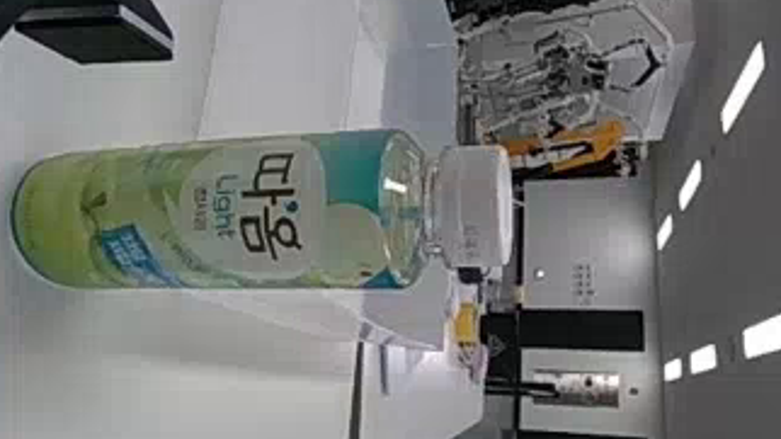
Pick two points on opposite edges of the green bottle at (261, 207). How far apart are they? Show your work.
True size ≈ 5.0 cm
Edge pixels: (261, 139), (261, 287)
Size in pixels = 287 − 139 = 148 px
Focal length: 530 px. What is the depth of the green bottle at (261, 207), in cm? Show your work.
Depth = focal length × true size ÷ size in pixels = 530 × 5.0 ÷ 148 = 17.9 cm
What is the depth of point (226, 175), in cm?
16.9
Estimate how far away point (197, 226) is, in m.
0.170
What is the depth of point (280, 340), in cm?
38.1
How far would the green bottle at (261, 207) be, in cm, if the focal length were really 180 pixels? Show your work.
Depth = focal length × true size ÷ size in pixels = 180 × 5.0 ÷ 148 = 6.1 cm
